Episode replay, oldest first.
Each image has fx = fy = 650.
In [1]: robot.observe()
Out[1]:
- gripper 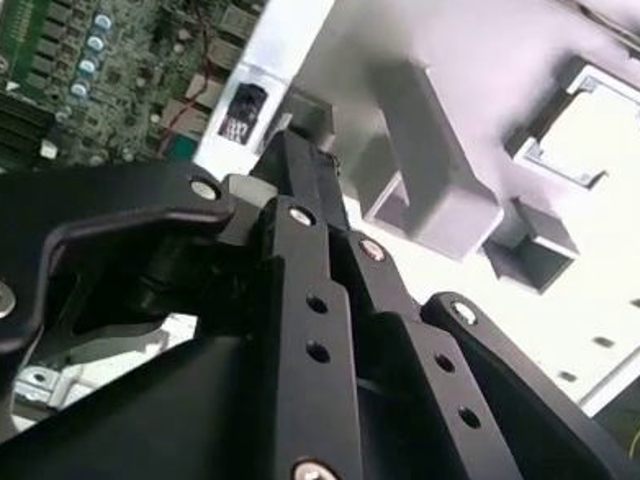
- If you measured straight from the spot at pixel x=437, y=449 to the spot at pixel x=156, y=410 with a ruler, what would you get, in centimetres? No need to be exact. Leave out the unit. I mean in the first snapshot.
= 3
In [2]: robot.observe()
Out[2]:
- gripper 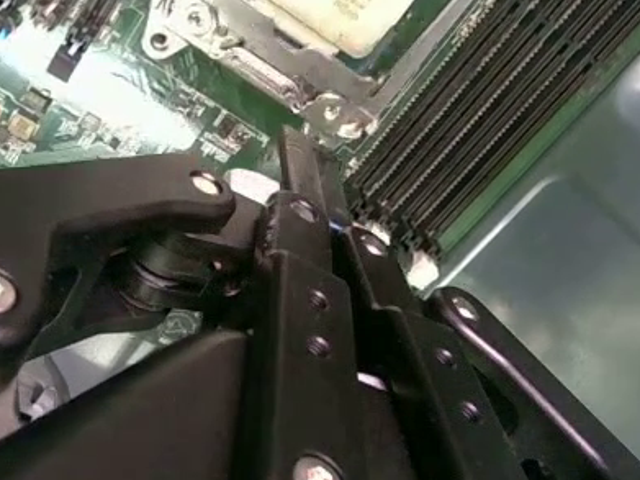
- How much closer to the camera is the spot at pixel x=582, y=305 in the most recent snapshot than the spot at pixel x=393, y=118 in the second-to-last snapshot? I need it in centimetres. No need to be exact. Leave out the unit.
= 17
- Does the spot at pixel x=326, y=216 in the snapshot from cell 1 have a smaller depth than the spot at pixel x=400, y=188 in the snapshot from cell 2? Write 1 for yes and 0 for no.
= 1
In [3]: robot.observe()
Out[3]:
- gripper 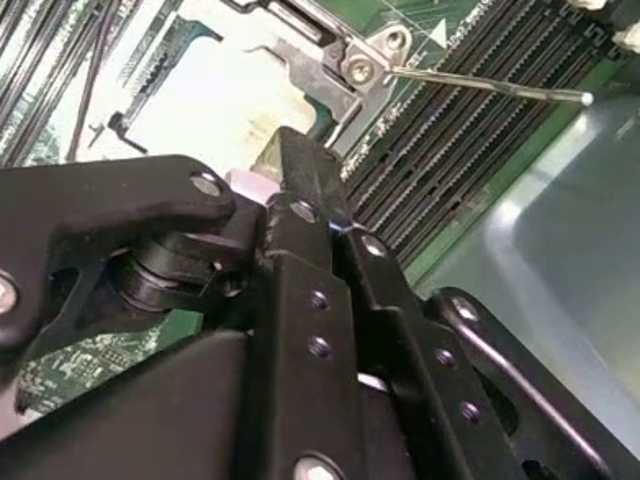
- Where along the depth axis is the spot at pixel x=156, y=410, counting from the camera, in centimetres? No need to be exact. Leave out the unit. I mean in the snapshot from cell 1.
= 7
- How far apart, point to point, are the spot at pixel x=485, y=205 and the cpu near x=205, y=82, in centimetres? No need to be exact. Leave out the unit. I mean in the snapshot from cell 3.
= 10
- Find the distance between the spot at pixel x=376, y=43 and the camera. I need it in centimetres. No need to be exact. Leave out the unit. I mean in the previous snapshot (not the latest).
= 18
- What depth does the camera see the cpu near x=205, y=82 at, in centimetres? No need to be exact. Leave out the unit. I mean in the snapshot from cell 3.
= 18
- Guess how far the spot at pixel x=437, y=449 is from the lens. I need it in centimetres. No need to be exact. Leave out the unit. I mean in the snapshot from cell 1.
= 8
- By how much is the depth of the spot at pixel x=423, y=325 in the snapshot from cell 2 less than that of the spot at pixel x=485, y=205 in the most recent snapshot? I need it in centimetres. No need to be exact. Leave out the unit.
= 12
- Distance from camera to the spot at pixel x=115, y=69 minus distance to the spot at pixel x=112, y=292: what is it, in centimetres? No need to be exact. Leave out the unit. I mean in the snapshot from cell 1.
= 23
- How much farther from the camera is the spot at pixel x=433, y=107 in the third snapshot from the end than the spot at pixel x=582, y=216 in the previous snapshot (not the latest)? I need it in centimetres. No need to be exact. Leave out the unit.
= 12
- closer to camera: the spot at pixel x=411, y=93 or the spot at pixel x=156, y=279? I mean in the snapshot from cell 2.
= spot at pixel x=156, y=279
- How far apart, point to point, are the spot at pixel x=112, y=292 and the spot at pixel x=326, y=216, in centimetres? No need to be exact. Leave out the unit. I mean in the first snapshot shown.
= 5
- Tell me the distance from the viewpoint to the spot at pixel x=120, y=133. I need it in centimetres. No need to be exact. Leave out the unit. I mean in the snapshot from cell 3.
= 19
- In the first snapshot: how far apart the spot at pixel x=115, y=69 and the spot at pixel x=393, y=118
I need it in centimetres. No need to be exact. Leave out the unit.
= 15
